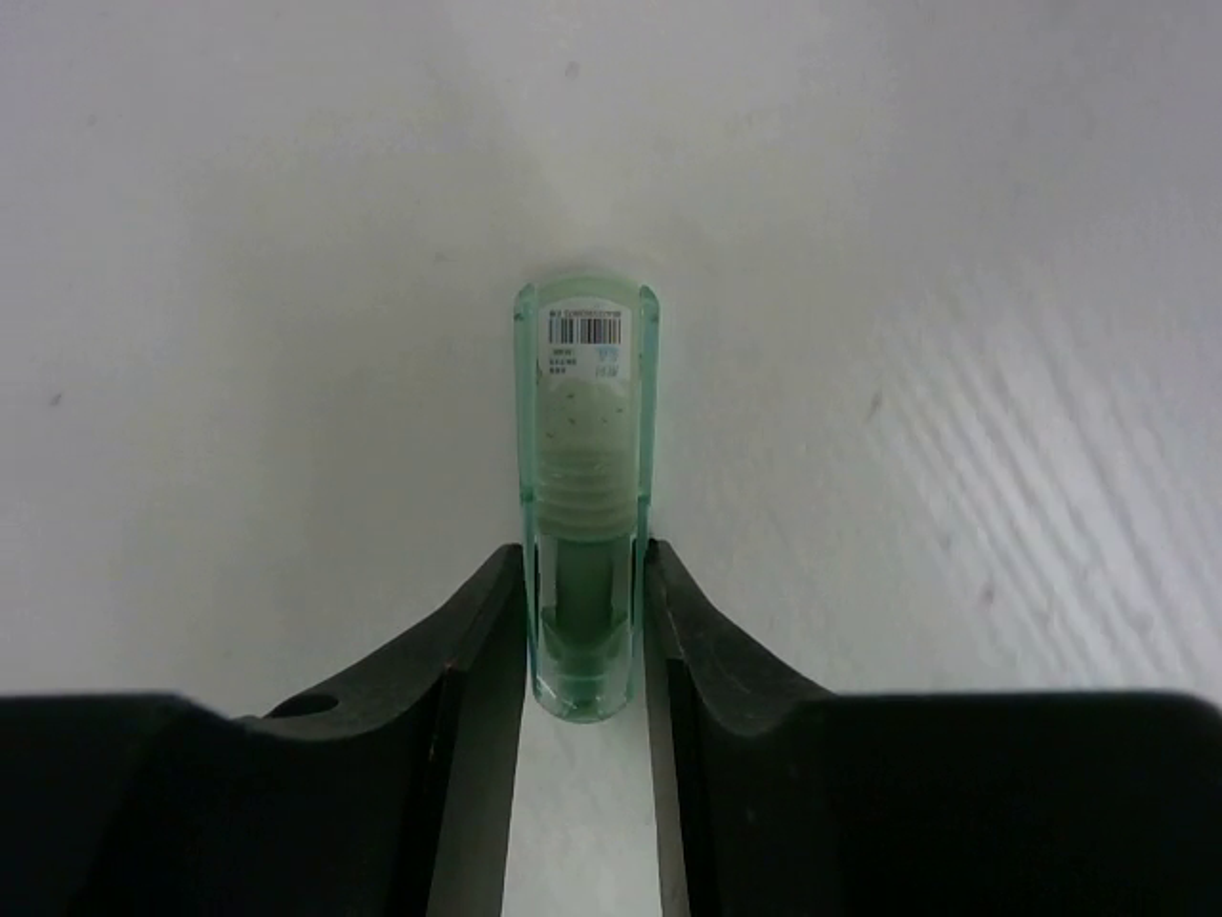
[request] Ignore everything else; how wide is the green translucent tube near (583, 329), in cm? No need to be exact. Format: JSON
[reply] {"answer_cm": 3}
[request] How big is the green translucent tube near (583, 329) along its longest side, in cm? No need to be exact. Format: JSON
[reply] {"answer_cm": 9}
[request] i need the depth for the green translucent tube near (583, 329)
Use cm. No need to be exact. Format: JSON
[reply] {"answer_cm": 14}
